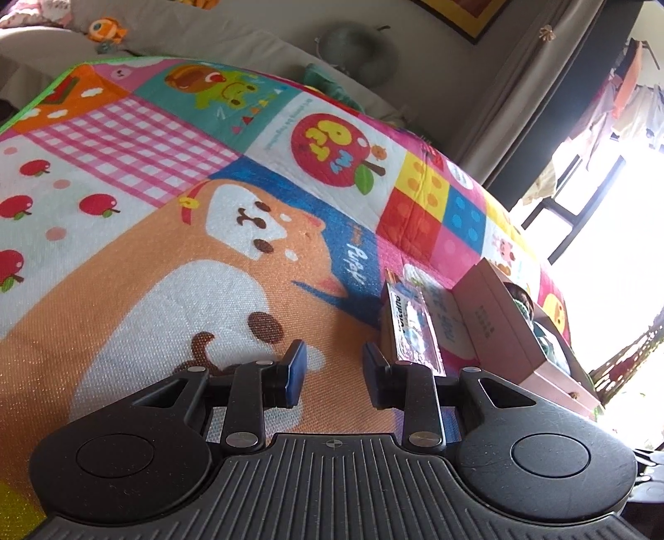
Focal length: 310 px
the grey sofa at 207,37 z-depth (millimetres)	855
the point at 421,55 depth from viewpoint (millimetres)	1046
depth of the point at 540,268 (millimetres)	575
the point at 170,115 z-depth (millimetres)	319
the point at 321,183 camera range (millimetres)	391
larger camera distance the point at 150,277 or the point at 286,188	point at 286,188
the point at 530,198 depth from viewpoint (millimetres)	1389
